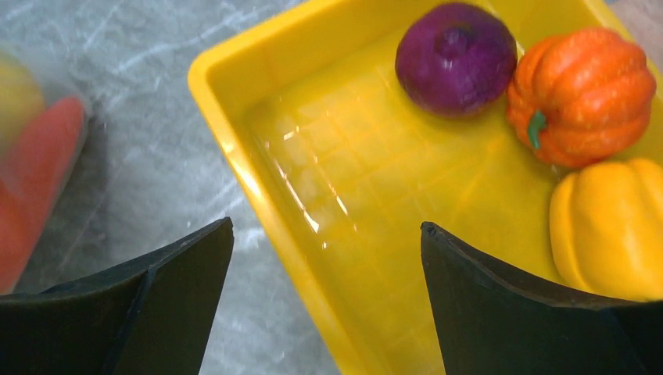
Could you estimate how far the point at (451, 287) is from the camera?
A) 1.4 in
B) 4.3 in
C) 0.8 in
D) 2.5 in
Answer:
B) 4.3 in
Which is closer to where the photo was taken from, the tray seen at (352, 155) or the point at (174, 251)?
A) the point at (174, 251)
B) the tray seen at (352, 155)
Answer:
A) the point at (174, 251)
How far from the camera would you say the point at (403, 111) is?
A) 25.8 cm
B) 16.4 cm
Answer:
A) 25.8 cm
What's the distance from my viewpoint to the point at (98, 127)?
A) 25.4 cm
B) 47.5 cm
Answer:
A) 25.4 cm
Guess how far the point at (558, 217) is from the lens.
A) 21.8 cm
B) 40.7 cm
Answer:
A) 21.8 cm
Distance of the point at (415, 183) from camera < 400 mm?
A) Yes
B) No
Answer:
A) Yes
